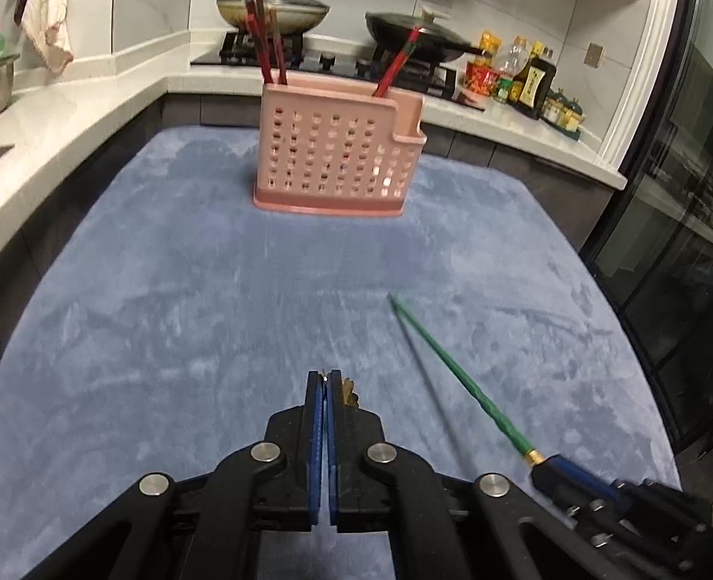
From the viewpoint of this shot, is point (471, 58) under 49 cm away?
No
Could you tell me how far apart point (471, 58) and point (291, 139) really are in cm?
Roughly 118.0 cm
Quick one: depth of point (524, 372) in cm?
Roughly 31.5 cm
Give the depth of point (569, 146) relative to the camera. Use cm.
Roughly 90.2 cm
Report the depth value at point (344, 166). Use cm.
Roughly 38.3 cm
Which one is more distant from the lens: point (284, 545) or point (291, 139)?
Point (291, 139)
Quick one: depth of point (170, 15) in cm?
Roughly 75.3 cm
